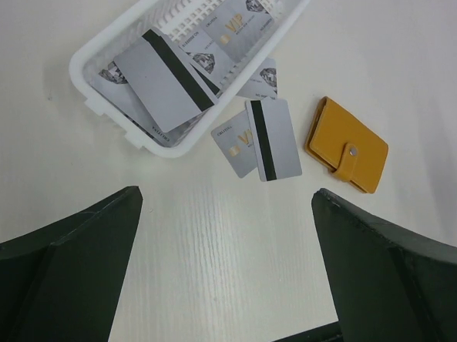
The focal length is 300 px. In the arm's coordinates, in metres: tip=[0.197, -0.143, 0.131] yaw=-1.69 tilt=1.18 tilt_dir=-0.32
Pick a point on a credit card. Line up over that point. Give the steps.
Credit card: pixel (238, 22)
Spot straight below the gripper: (164, 213)
Gap right in the image: about 0.066 m
Gap up in the image: about 0.202 m
Image right, in the arm's axes = (cos(yaw), sin(yaw)) = (cos(-1.69), sin(-1.69)) = (-0.119, -0.993)
Image up, in the arm's axes = (-sin(yaw), cos(yaw)) = (0.993, -0.119)
Move = gap right * image right + gap up * image up = 0.066 * (-0.119, -0.993) + 0.202 * (0.993, -0.119) = (0.193, -0.090) m
New position = tip + move = (0.197, -0.143) + (0.193, -0.090) = (0.390, -0.233) m
Length of the move = sqrt(0.193^2 + (-0.090)^2) = 0.213 m
Lined up before the move (within 0.02 m)? 0.213 >= 0.02, so no
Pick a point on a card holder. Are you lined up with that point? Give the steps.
Card holder: pixel (341, 143)
Spot straight below the gripper: (164, 213)
Gap right in the image: about 0.190 m
Gap up in the image: about 0.081 m
Image right, in the arm's axes = (cos(yaw), sin(yaw)) = (cos(-1.69), sin(-1.69)) = (-0.119, -0.993)
Image up, in the arm's axes = (-sin(yaw), cos(yaw)) = (0.993, -0.119)
Move = gap right * image right + gap up * image up = 0.190 * (-0.119, -0.993) + 0.081 * (0.993, -0.119) = (0.058, -0.198) m
New position = tip + move = (0.197, -0.143) + (0.058, -0.198) = (0.255, -0.341) m
Length of the move = sqrt(0.058^2 + (-0.198)^2) = 0.206 m
Lined up (within 0.02 m)? 0.206 >= 0.02, so no
